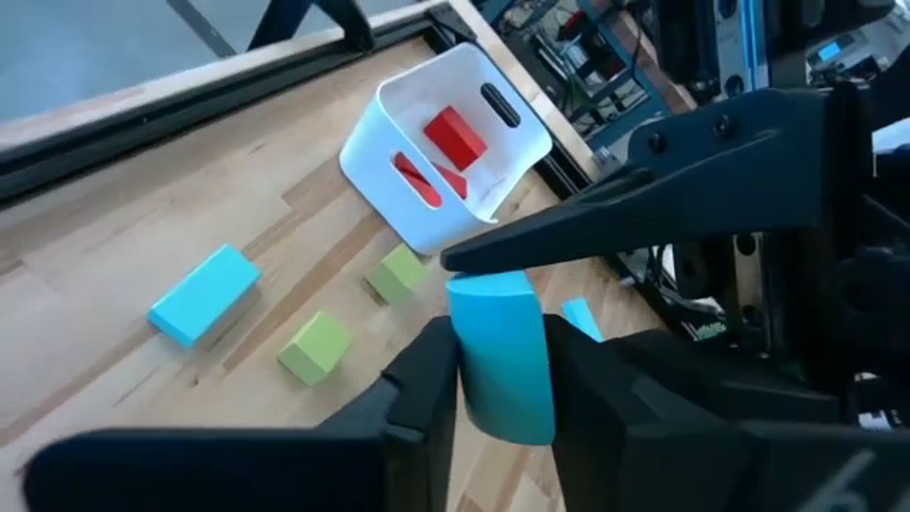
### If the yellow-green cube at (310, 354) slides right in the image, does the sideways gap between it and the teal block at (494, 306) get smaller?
yes

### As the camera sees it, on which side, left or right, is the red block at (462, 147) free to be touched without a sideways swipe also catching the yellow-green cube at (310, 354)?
right

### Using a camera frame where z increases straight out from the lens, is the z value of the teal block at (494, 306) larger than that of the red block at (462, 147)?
no

